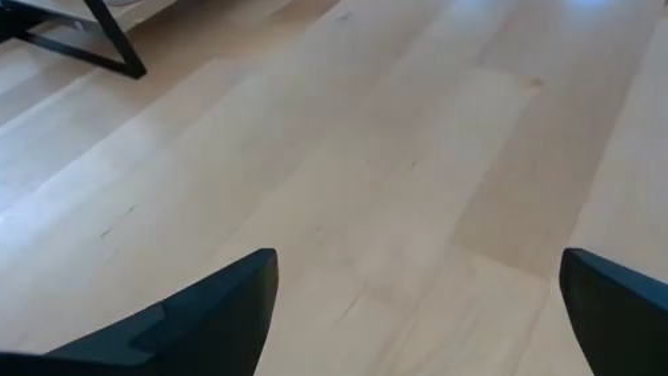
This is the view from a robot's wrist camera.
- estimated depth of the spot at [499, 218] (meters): 0.19
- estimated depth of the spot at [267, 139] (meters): 0.26
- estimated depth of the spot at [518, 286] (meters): 0.17
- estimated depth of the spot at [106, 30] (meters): 0.31
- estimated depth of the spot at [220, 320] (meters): 0.08
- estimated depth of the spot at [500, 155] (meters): 0.22
